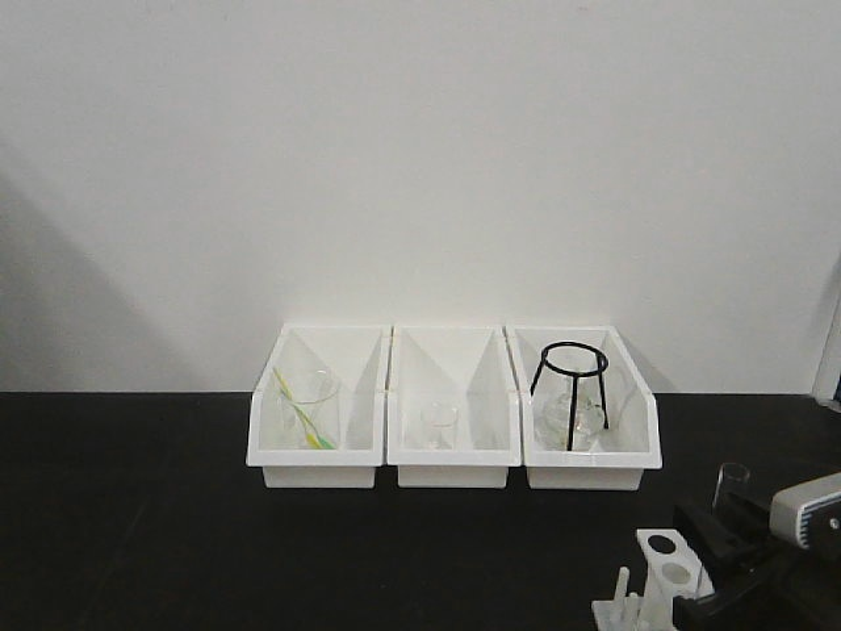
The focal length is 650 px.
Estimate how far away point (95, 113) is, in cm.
80.7
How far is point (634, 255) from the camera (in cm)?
87.9
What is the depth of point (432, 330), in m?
0.918
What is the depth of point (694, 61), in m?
0.779
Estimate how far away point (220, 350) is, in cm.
94.1
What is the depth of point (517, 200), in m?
0.847
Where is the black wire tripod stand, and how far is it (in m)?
(573, 359), 0.921 m
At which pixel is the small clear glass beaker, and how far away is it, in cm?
(438, 420), 88.3 cm
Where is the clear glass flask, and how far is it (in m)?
(555, 397), 0.949 m
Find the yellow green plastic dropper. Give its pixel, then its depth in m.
(314, 435), 0.842 m
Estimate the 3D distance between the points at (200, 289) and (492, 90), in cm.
47.6
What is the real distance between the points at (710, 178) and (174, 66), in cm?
69.0
